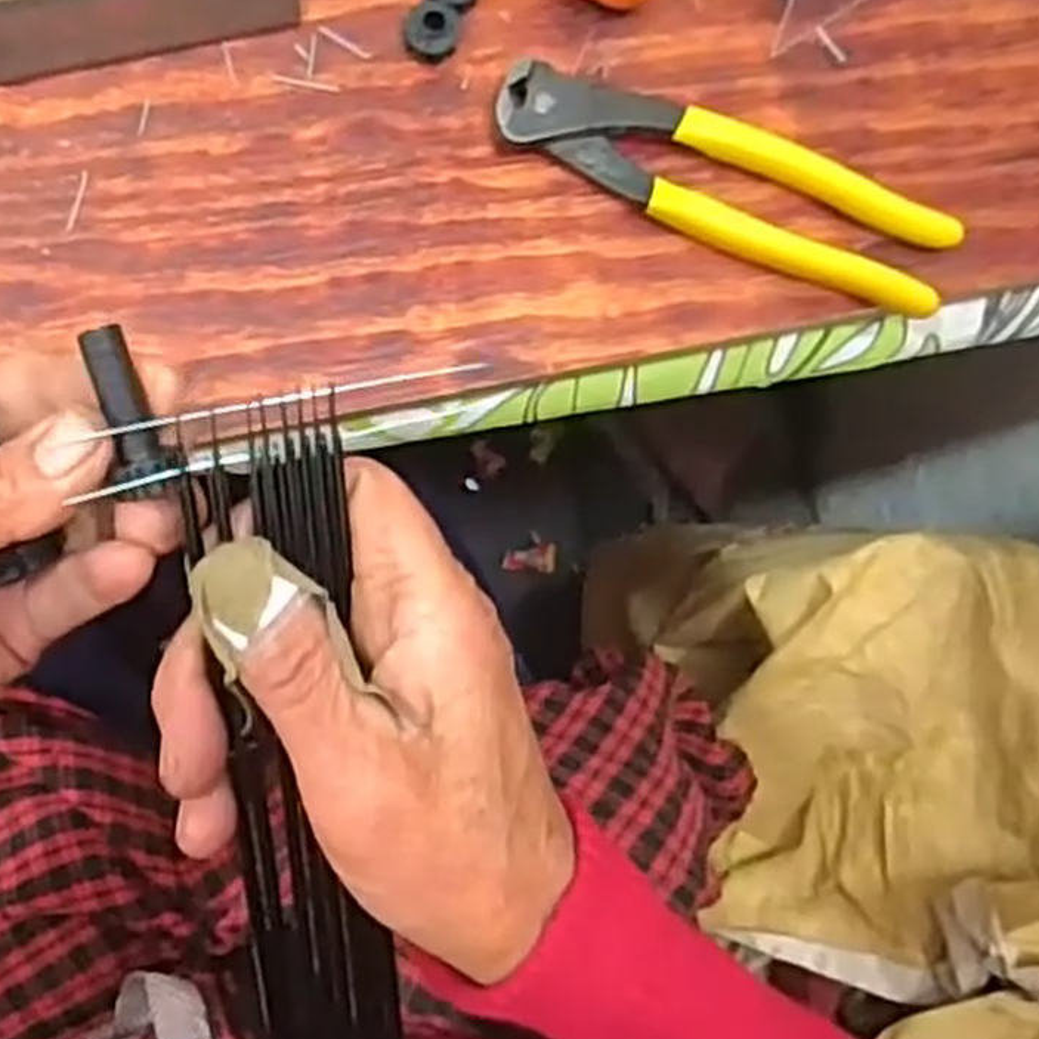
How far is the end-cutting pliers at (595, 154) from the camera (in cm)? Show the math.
Edge pixels: (509, 71), (962, 243)
True span across the view ~ 16.8 cm
Span in pixels = sqrt((962 - 509)**2 + (243 - 71)**2) = 485 px
Focal length ~ 1160 px
Distance from the camera = focal length * true span / span in pixels = 1160 * 16.8 / 485 = 40.2 cm
